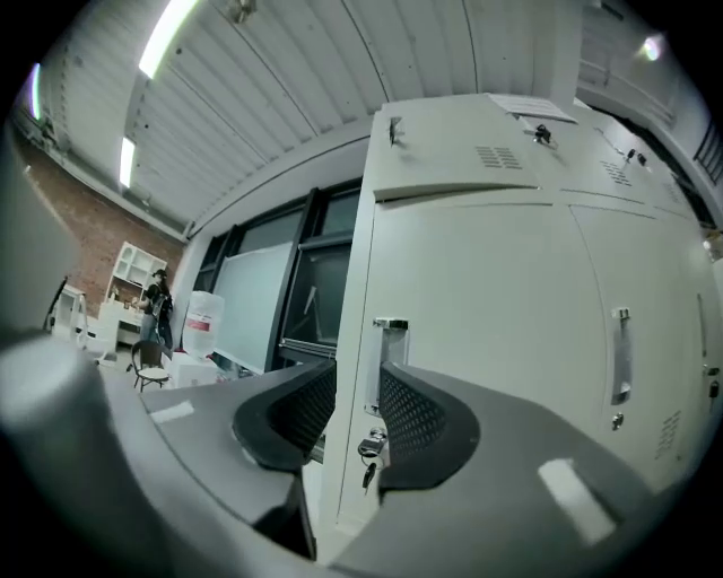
I want to know how far point <401, 406> is from the camera. A rough figure will do. Write numbers in words.

Eighty-two millimetres.

How far does the camera sit from the locker door near <475, 327>? A rough figure will do. Write numbers in words.

One hundred fifty millimetres.

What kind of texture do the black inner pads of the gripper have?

They have a mesh-like texture of small, repeated dimples.

How far is point <490, 181> beyond point <429, 410> as seen from the camera? A rough figure will do. Write numbers in words.

One hundred twenty-two millimetres.

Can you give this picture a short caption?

Gripper reaching toward a pale cabinet's handle

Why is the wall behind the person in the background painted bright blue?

It isn't blue; the wall back there is reddish-brown and looks like brick.

